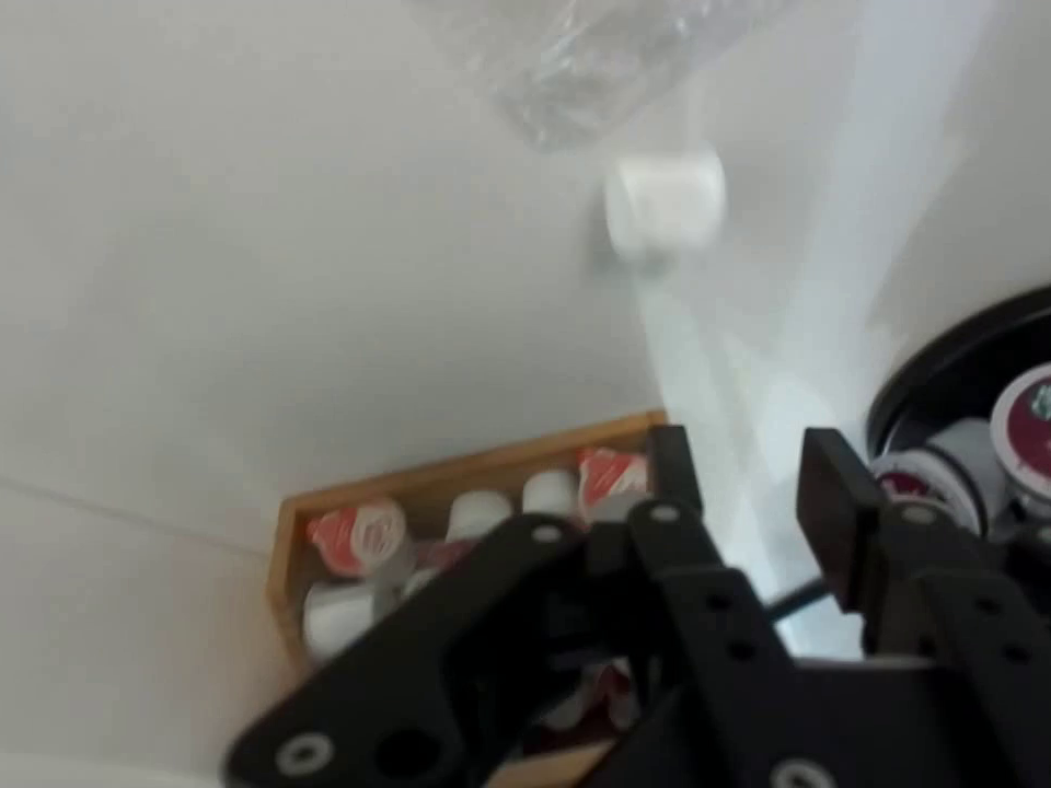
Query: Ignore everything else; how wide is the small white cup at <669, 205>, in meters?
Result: 0.04m.
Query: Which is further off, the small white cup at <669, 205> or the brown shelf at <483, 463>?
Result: The brown shelf.
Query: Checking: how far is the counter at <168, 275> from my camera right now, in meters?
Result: 0.25m.
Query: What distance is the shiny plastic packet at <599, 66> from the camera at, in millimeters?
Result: 223mm.
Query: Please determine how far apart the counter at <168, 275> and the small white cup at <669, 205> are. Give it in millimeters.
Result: 161mm.
